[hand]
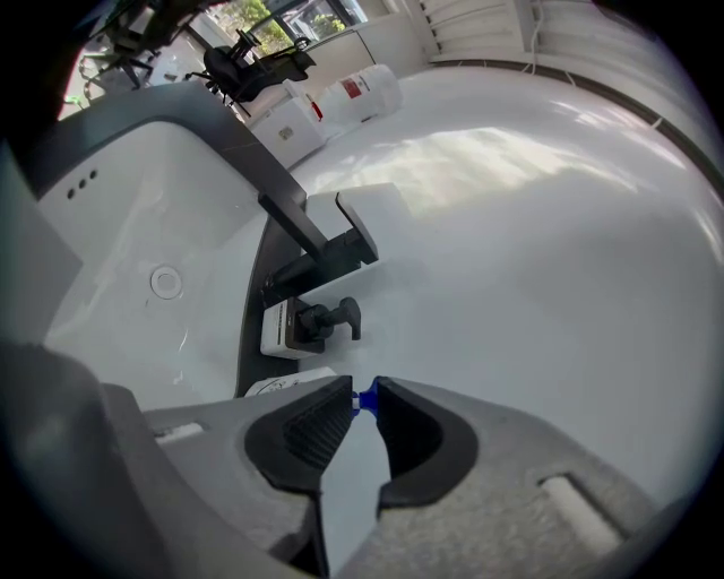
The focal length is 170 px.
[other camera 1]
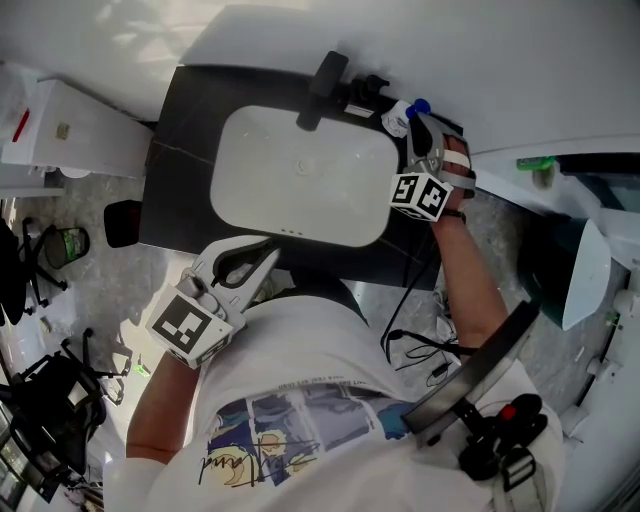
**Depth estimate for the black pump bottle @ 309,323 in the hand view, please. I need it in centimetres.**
Approximately 20.7 cm.

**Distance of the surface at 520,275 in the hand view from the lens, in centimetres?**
Approximately 17.3 cm.

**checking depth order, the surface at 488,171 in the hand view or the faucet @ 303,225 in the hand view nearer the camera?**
The faucet @ 303,225 in the hand view.

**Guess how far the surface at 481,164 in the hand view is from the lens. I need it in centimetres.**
Approximately 26.6 cm.

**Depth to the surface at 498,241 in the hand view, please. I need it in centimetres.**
Approximately 20.2 cm.

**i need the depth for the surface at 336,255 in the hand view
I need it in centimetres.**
Approximately 22.1 cm.

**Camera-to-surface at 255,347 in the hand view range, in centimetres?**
Approximately 20.8 cm.

